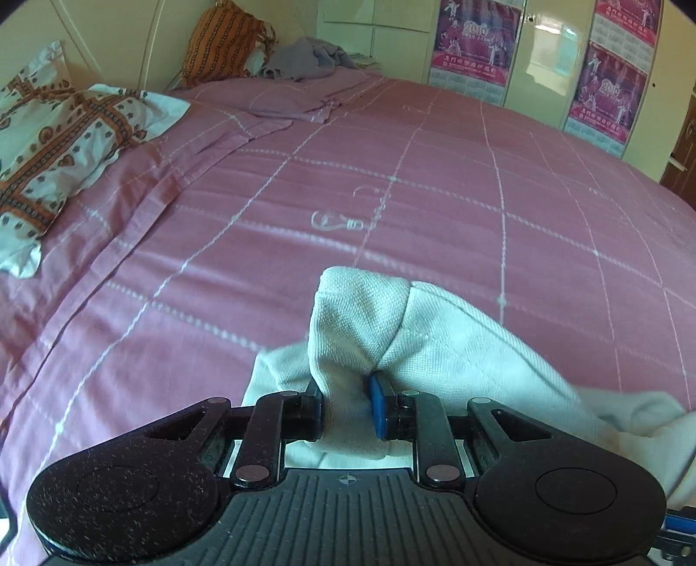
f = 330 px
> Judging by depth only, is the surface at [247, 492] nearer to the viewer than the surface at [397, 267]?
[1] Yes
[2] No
1
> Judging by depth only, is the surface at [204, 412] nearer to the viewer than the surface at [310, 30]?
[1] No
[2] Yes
2
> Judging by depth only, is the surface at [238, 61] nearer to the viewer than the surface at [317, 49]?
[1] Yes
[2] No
1
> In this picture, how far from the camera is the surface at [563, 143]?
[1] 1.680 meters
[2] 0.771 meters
2
